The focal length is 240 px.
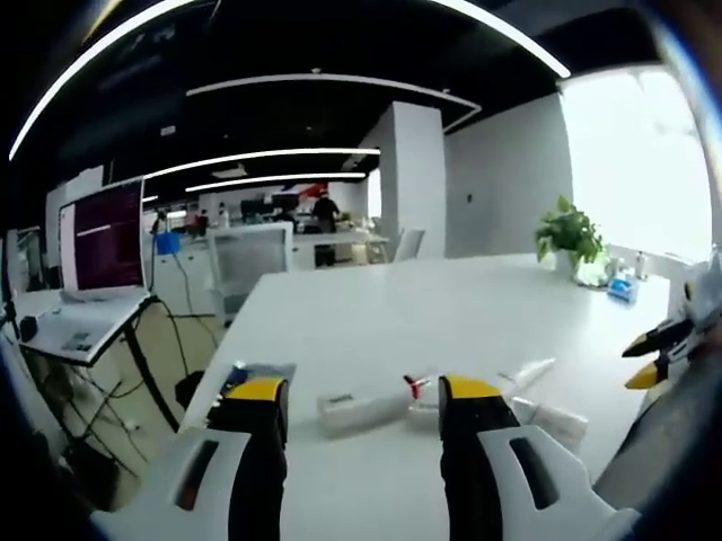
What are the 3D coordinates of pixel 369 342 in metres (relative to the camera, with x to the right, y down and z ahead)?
(0.009, 0.145, 0.469)

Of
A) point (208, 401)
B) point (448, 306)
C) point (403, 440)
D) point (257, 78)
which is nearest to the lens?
point (403, 440)

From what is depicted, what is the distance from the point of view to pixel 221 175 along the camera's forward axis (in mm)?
4775

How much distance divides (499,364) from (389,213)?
3057mm

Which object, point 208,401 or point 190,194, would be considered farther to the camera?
point 190,194

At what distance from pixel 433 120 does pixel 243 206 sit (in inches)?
169.43

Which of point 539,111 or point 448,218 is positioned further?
point 448,218

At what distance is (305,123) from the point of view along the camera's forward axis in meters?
3.654

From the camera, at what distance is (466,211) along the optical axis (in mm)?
3659

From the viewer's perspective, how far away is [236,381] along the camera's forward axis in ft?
1.053

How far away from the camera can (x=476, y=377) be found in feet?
1.085

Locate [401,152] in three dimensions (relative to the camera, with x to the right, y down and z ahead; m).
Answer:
(0.471, -1.547, 2.867)

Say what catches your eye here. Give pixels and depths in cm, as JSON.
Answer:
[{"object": "whitish bar", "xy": [359, 406], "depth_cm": 25.0}]

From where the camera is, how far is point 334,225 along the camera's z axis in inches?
176.81

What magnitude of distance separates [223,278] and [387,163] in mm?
2830

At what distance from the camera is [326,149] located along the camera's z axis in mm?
4779

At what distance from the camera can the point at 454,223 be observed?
13.125ft

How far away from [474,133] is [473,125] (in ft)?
0.523
